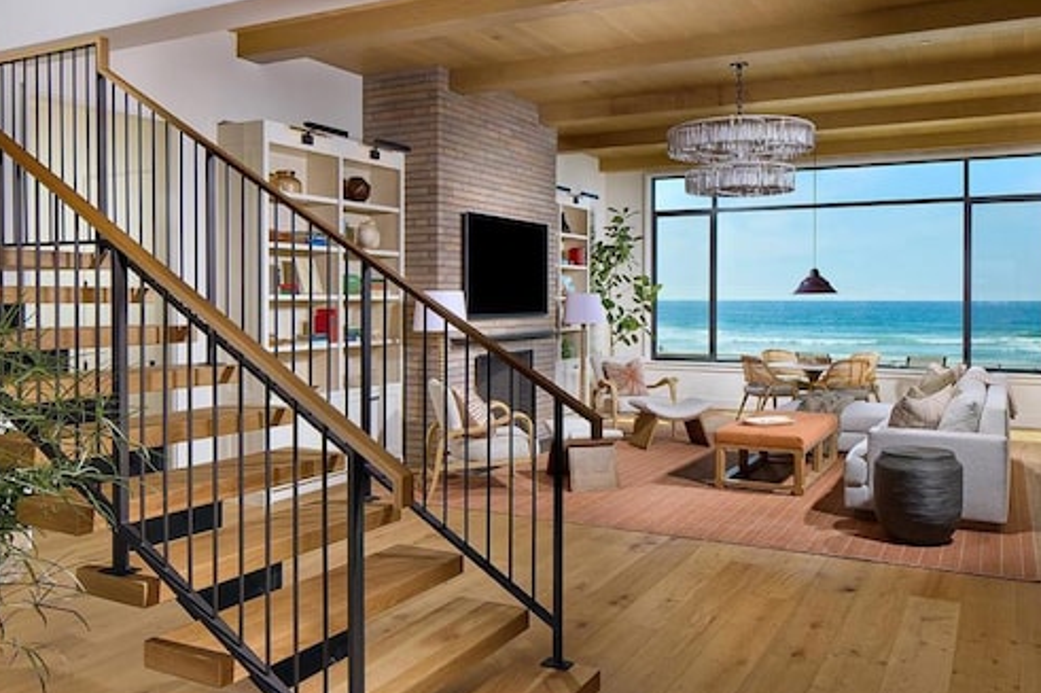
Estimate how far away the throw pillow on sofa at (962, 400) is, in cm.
621.1
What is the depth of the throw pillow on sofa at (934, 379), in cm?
764.5
